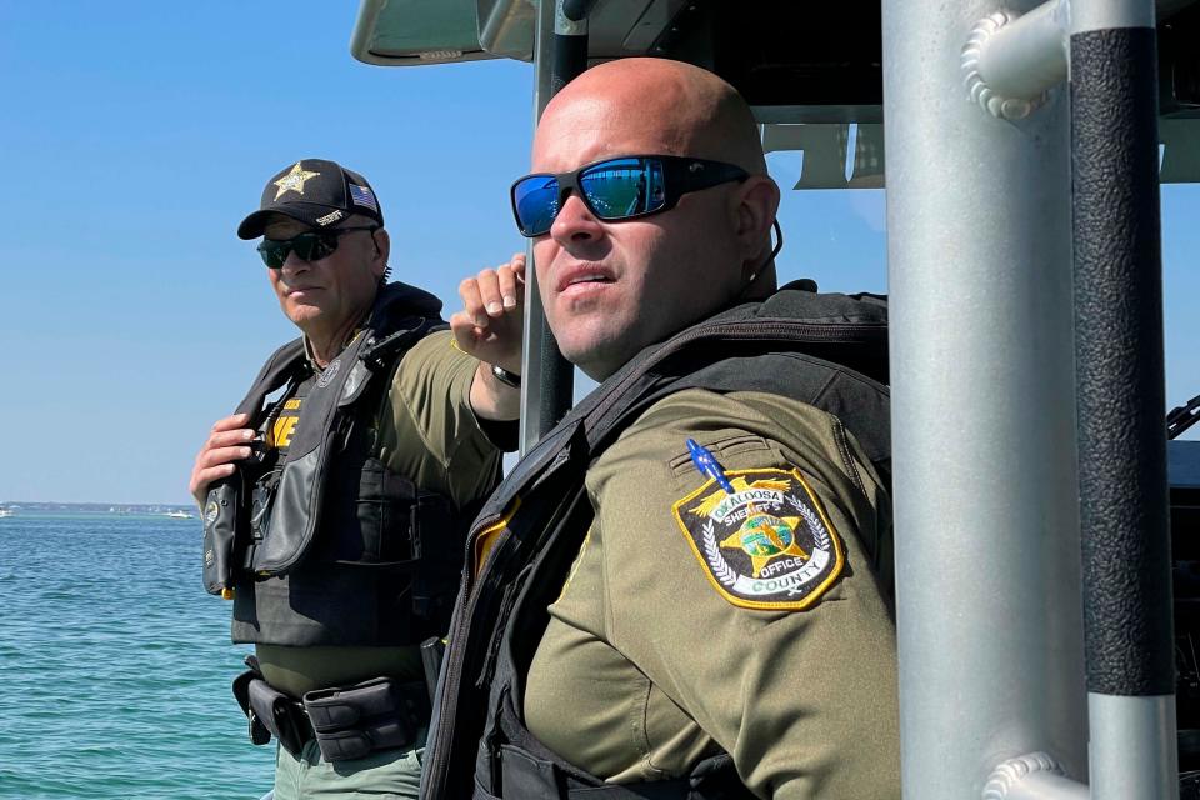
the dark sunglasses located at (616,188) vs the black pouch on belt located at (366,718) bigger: dark sunglasses
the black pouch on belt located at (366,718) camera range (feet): 9
